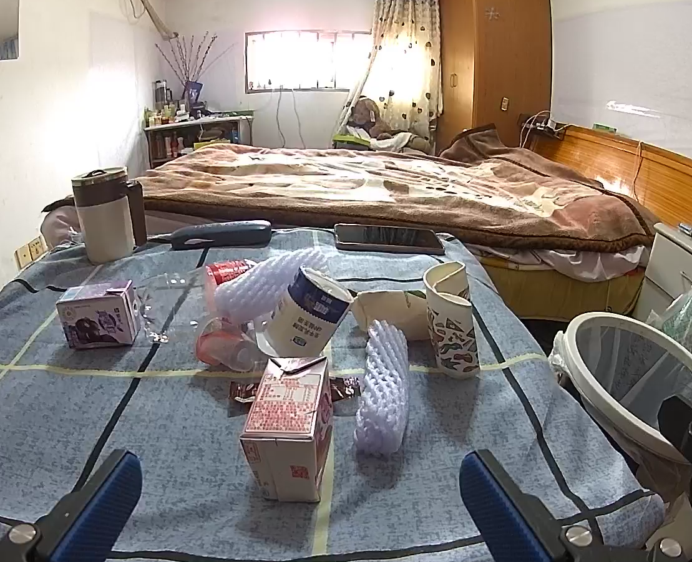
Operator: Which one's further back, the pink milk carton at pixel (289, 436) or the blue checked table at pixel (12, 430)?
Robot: blue checked table
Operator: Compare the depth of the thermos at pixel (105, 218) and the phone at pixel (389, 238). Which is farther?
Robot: phone
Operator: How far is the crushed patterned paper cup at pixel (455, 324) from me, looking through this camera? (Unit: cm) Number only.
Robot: 27.1
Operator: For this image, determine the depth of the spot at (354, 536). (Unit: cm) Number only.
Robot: 16.0
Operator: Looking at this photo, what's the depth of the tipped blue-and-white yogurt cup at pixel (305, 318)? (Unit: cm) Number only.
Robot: 27.5
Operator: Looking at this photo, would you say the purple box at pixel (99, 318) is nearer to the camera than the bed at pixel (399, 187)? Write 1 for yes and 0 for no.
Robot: 1
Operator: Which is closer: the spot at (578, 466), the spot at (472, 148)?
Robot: spot at (578, 466)
